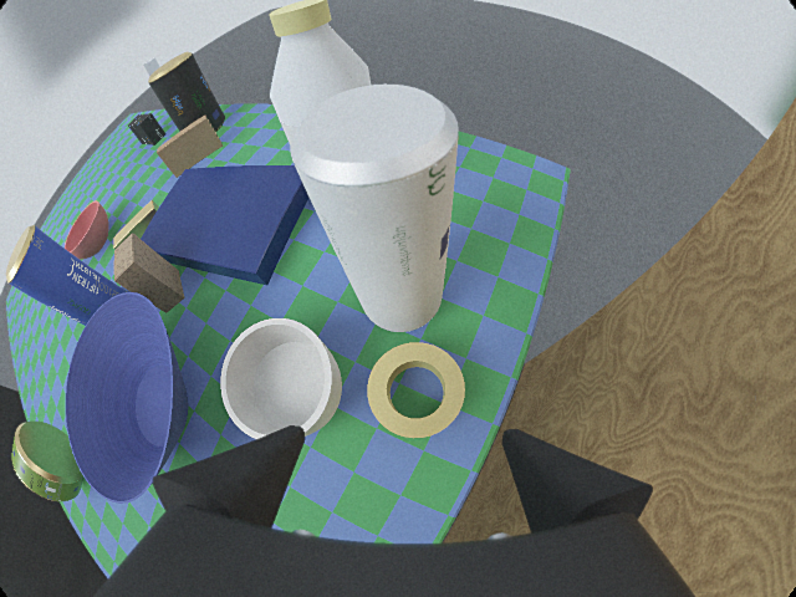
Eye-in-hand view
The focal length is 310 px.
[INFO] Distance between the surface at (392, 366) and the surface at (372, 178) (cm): 11.5
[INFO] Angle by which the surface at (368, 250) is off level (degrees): 90
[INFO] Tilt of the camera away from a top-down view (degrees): 24
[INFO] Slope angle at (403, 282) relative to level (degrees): 90
